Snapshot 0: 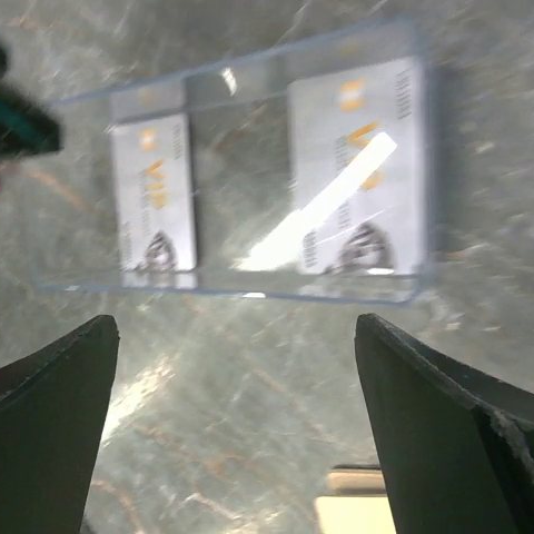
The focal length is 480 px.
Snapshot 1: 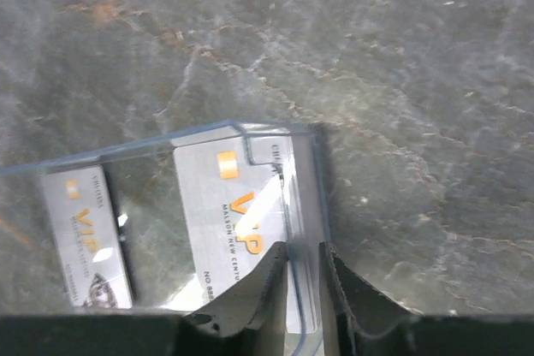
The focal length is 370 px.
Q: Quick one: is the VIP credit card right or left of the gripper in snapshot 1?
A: Left.
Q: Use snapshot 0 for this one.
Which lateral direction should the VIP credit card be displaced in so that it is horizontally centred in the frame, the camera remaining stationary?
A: Left.
